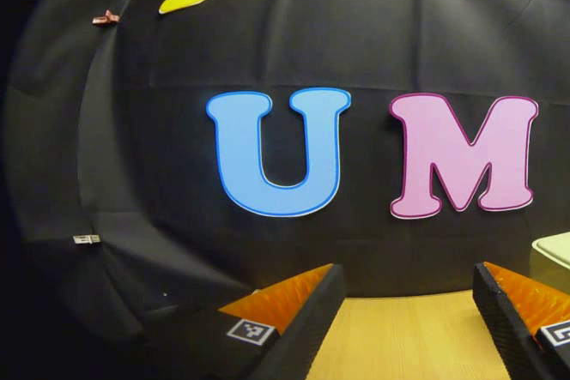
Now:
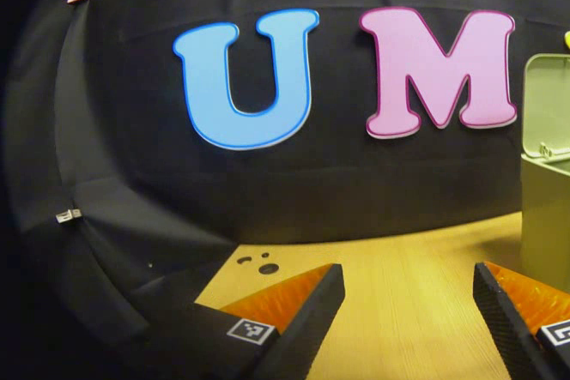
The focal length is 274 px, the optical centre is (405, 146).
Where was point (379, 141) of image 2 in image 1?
[401, 220]
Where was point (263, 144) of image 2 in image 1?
[291, 214]
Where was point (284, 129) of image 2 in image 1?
[312, 203]
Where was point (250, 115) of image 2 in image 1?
[280, 187]
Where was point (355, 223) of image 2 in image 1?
[370, 286]
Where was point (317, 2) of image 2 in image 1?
[349, 81]
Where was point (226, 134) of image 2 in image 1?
[255, 200]
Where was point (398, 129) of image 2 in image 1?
[420, 212]
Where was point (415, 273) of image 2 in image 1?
[421, 335]
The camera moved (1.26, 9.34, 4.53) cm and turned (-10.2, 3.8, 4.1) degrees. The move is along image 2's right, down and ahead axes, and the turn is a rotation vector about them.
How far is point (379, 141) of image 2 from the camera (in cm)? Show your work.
Match in image 1: (401, 220)
Lens distortion: too large to triangulate
Estimated depth ≈ 58.1 cm
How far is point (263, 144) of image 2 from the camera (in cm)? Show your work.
Match in image 1: (291, 214)
Lens distortion: too large to triangulate
Estimated depth ≈ 51.4 cm
